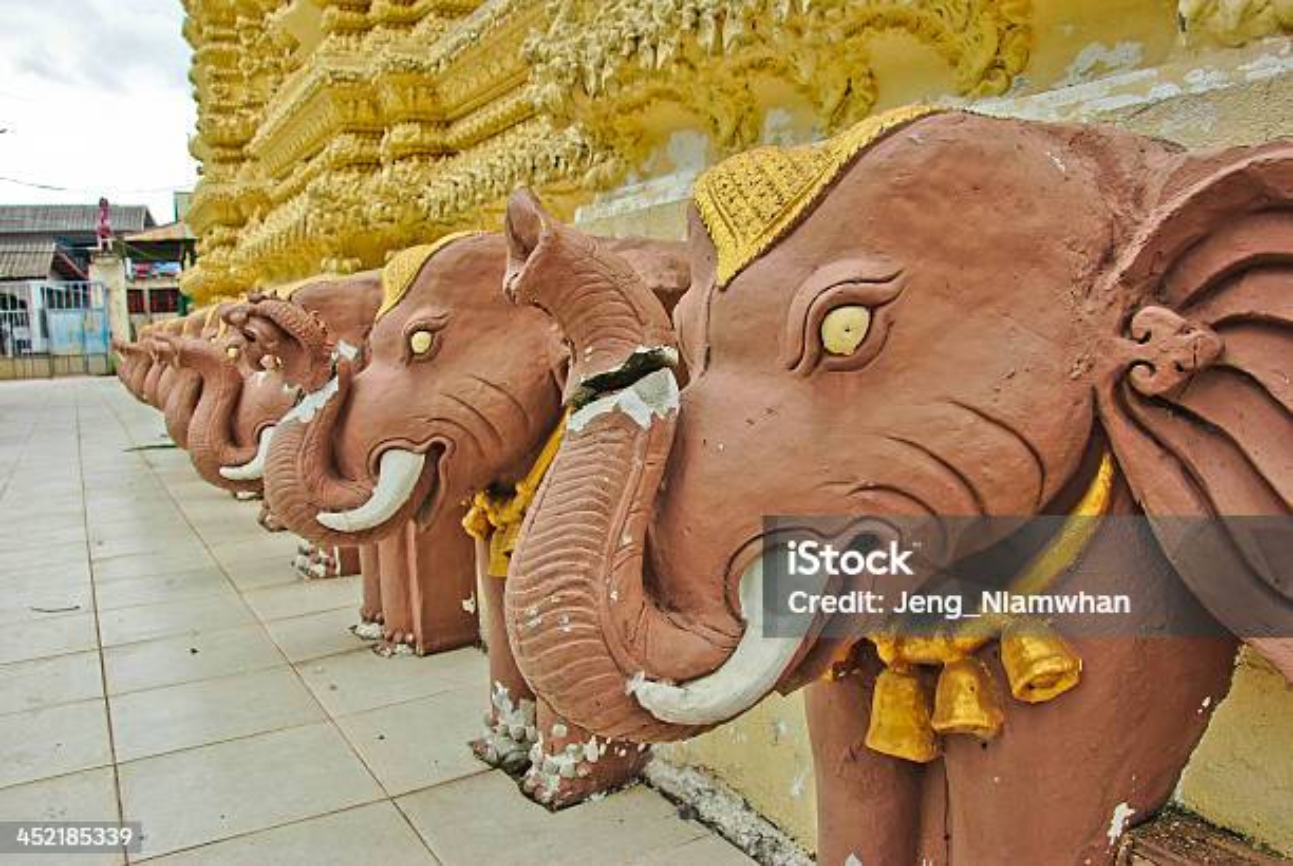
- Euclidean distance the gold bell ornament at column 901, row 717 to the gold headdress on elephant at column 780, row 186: 48 centimetres
